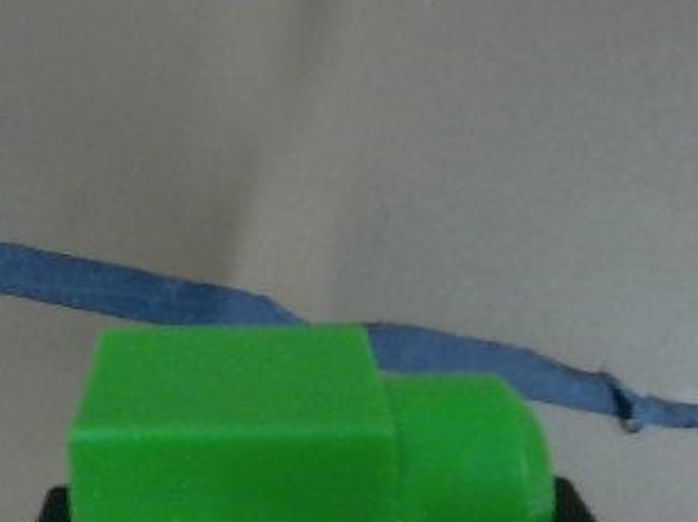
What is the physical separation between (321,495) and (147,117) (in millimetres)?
93

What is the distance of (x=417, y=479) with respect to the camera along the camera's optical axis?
0.135 meters

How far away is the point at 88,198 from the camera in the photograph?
0.197 metres

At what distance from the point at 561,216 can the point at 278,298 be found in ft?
0.186

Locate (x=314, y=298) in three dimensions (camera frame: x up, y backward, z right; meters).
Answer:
(-0.007, -0.209, -0.007)

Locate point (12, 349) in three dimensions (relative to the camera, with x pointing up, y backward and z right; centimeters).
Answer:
(-1.7, -20.3, -6.5)

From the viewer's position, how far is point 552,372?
0.721 ft

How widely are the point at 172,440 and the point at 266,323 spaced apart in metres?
0.086

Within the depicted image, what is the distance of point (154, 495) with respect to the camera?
12.5 cm

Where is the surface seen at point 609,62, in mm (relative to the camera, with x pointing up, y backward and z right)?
(37, -204, 49)

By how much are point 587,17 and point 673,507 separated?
10.2 cm

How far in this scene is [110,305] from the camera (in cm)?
20.4

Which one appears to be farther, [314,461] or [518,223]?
[518,223]

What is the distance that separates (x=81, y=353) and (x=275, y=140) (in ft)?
0.185

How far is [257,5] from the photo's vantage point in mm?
191

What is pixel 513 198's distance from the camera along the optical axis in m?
0.208

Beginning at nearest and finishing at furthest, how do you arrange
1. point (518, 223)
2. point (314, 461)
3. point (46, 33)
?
point (314, 461) → point (46, 33) → point (518, 223)

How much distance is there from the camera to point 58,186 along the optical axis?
0.196 metres

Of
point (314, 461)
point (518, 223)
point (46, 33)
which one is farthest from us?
point (518, 223)

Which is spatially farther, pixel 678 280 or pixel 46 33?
pixel 678 280

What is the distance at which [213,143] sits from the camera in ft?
0.648

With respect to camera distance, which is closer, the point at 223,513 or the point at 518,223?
the point at 223,513
